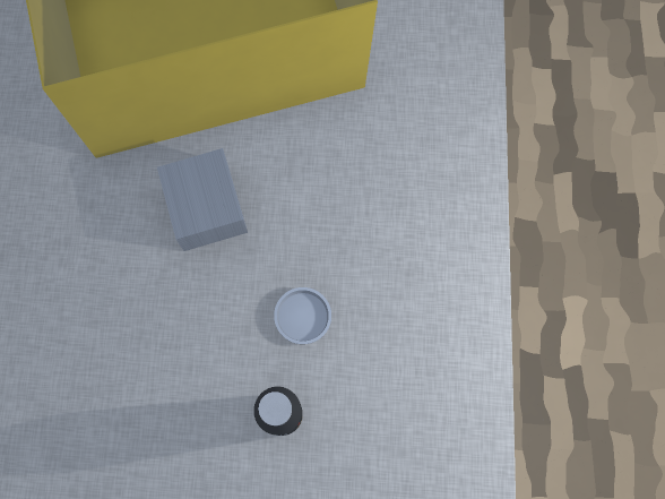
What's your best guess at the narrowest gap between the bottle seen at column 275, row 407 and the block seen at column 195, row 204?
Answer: 19.2 centimetres.
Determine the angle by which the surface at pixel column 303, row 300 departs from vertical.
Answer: 90°.
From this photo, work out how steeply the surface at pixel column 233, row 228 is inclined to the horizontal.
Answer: 89°.
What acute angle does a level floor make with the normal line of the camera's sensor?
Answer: 74°.
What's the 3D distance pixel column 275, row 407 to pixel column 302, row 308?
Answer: 18.4 centimetres.
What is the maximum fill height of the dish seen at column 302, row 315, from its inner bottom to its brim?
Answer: 0.9 centimetres.
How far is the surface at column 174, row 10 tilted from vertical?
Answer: 90°.
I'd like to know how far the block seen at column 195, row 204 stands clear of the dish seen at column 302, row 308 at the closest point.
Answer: 8.9 centimetres.
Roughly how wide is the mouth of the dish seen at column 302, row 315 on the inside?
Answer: 5.9 centimetres.
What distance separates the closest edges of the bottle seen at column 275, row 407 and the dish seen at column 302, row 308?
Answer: 5.6 centimetres.
